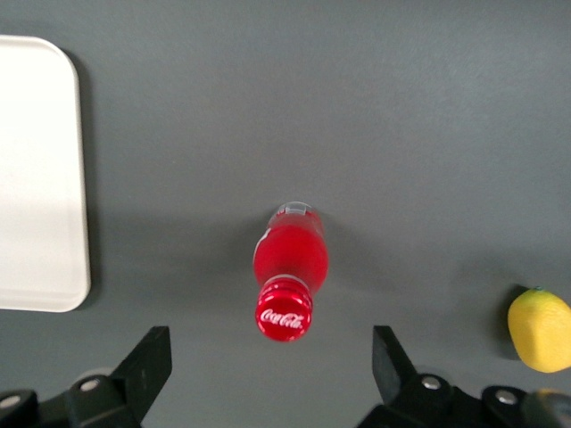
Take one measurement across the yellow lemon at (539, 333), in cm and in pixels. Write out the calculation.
Physical span: about 7.4 cm
Opposite edges: (539, 287), (539, 370)
Span in the image = 370 - 287 = 83 px
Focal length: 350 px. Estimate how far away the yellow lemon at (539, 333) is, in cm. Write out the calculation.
Depth = focal length * physical span / span in the image = 350 * 7.4 / 83 = 31.2 cm
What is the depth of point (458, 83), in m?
0.28
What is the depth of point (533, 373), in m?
0.34
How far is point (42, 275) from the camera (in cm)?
32.8
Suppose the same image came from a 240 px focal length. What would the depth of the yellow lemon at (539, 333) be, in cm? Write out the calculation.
Depth = focal length * physical span / span in the image = 240 * 7.4 / 83 = 21.4 cm
